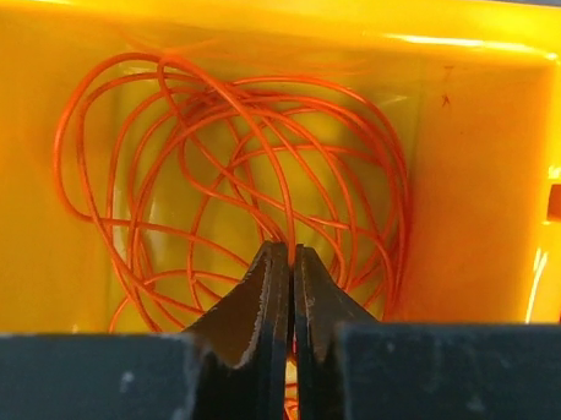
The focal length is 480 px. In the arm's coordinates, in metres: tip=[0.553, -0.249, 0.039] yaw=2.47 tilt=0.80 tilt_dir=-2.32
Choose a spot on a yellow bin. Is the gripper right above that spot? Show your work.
Yellow bin: pixel (485, 85)
Where the gripper would land: (286, 248)
Gap right in the picture ≈ 0.040 m
Gap up in the picture ≈ 0.046 m
Picture right, in the arm's axes = (cos(yaw), sin(yaw)) = (cos(2.47), sin(2.47)) = (-0.783, 0.622)
Picture up, in the arm's axes = (-sin(yaw), cos(yaw)) = (-0.622, -0.783)
Move = gap right × picture right + gap up × picture up = 0.040 × (-0.783, 0.622) + 0.046 × (-0.622, -0.783) = (-0.060, -0.011) m
New position = tip + move = (0.553, -0.249) + (-0.060, -0.011) = (0.493, -0.260) m
Length of the move = √((-0.060)² + (-0.011)²) = 0.061 m
Lined up (within 0.02 m)? 0.061 ≥ 0.02, so no
